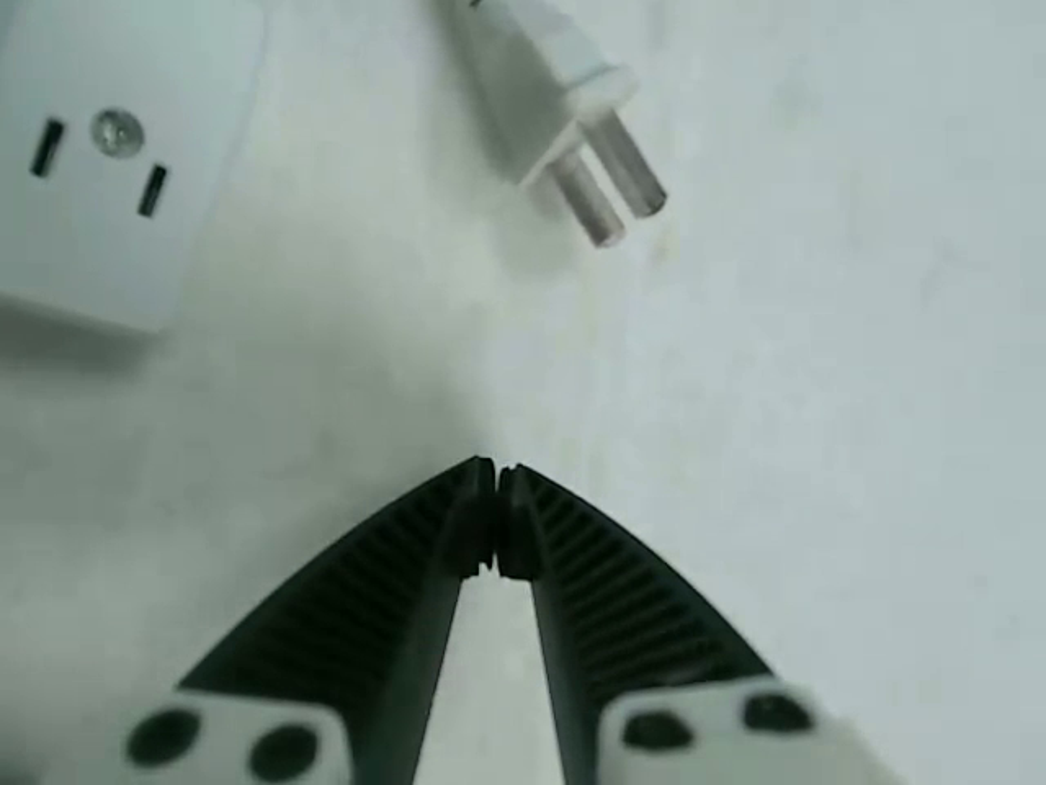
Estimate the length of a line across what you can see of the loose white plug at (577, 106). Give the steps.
True span ≈ 2.2 cm
Edge pixels: (503, 133), (636, 85)
Span in the image = √((636 - 503)² + (133 - 85)²) = 141 px
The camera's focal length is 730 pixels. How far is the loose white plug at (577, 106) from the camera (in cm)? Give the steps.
Distance = focal length · true span / span in the image = 730 · 2.2 / 141 = 11.4 cm
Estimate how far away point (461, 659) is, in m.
0.142
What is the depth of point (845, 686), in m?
0.158
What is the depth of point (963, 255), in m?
0.144
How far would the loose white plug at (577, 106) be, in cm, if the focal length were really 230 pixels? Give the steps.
Distance = focal length · true span / span in the image = 230 · 2.2 / 141 = 3.6 cm
